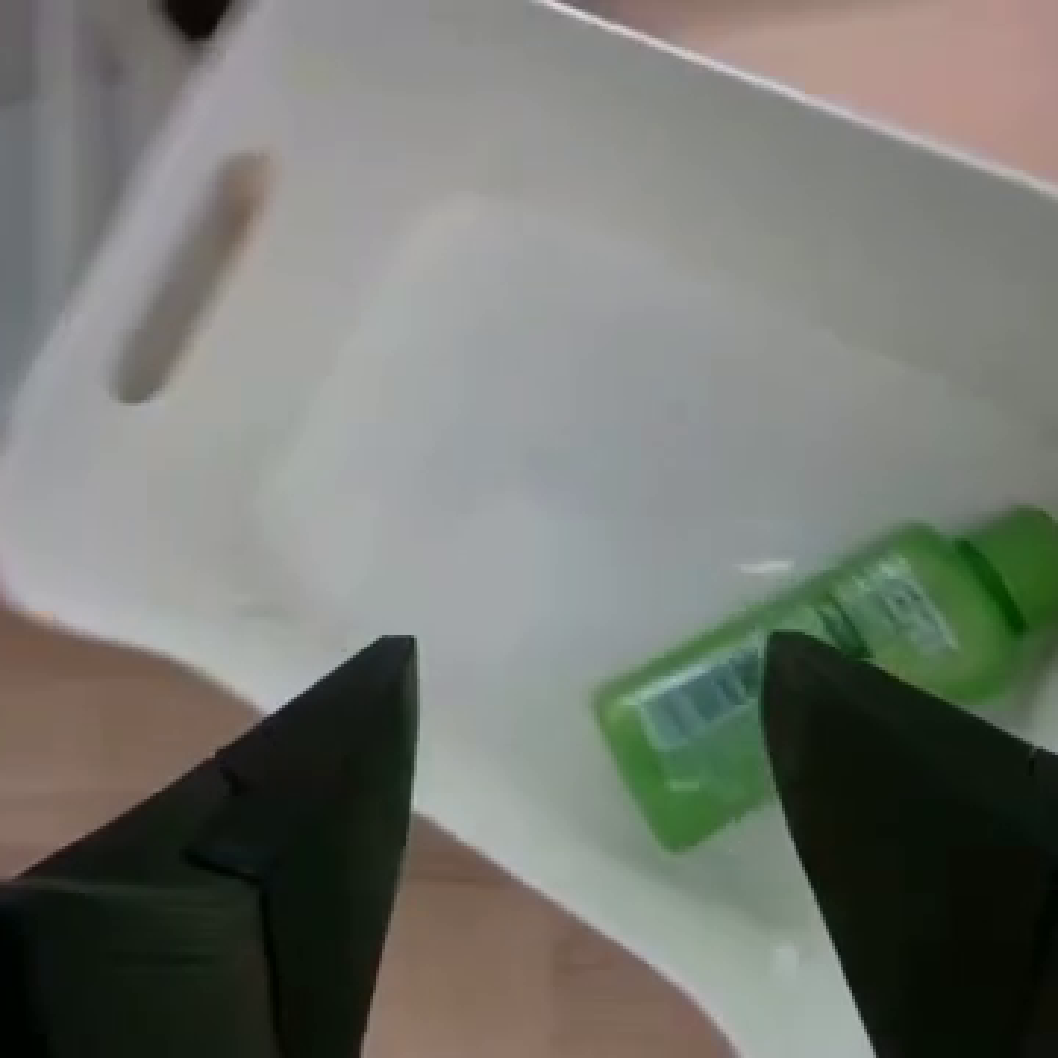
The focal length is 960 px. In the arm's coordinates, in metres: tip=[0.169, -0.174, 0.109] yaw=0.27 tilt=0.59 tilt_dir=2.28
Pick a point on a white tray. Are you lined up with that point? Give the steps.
White tray: pixel (462, 412)
Spot straight below the gripper: (689, 688)
Gap right in the picture ≈ -0.058 m
Gap up in the picture ≈ 0.068 m
Picture right, in the arm's axes = (cos(yaw), sin(yaw)) = (cos(0.27), sin(0.27)) = (0.964, 0.267)
Picture up, in the arm's axes = (-sin(yaw), cos(yaw)) = (-0.267, 0.964)
Move = gap right · picture right + gap up · picture up = -0.058 · (0.964, 0.267) + 0.068 · (-0.267, 0.964) = (-0.074, 0.050) m
Target = tip + move = (0.169, -0.174) + (-0.074, 0.050) = (0.095, -0.124) m
Distance to move = √((-0.074)² + 0.050²) = 0.089 m
Lined up (within 0.02 m)? 0.089 ≥ 0.02, so no
